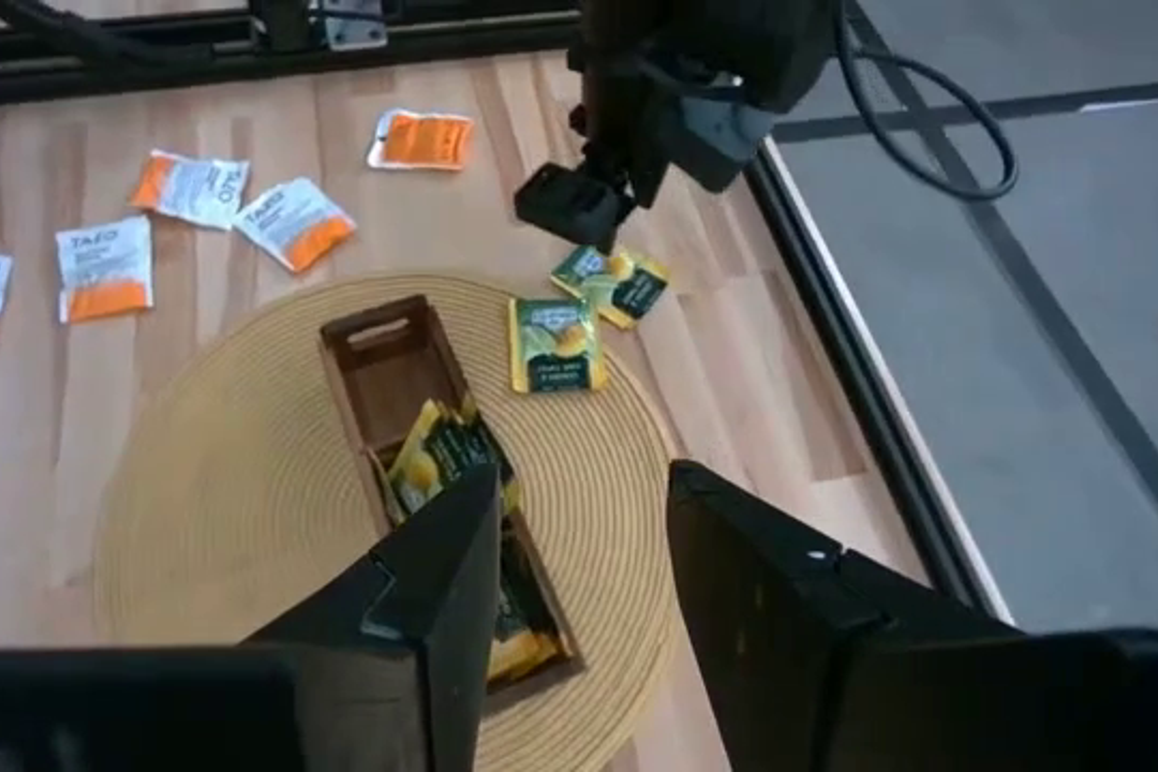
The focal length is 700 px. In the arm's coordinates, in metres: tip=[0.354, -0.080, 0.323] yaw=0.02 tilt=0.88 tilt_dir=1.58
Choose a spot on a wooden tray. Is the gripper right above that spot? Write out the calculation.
Wooden tray: pixel (389, 357)
Spot straight below the gripper: (542, 688)
Gap right in the image ≈ -0.103 m
Gap up in the image ≈ 0.211 m
Image right, in the arm's axes = (cos(yaw), sin(yaw)) = (cos(0.02), sin(0.02)) = (1.000, 0.020)
Image up, in the arm's axes = (-sin(yaw), cos(yaw)) = (-0.020, 1.000)
Move = gap right * image right + gap up * image up = -0.103 * (1.000, 0.020) + 0.211 * (-0.020, 1.000) = (-0.107, 0.209) m
Target = tip + move = (0.354, -0.080) + (-0.107, 0.209) = (0.247, 0.129) m
Distance to move = sqrt((-0.107)^2 + 0.209^2) = 0.235 m
Lined up (within 0.02 m)? 0.235 >= 0.02, so no
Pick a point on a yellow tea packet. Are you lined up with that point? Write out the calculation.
Yellow tea packet: pixel (556, 342)
Spot straight below the gripper: (542, 688)
Gap right in the image ≈ 0.012 m
Gap up in the image ≈ 0.235 m
Image right, in the arm's axes = (cos(yaw), sin(yaw)) = (cos(0.02), sin(0.02)) = (1.000, 0.020)
Image up, in the arm's axes = (-sin(yaw), cos(yaw)) = (-0.020, 1.000)
Move = gap right * image right + gap up * image up = 0.012 * (1.000, 0.020) + 0.235 * (-0.020, 1.000) = (0.007, 0.235) m
Target = tip + move = (0.354, -0.080) + (0.007, 0.235) = (0.361, 0.155) m
Distance to move = sqrt(0.007^2 + 0.235^2) = 0.235 m
Lined up (within 0.02 m)? 0.235 >= 0.02, so no
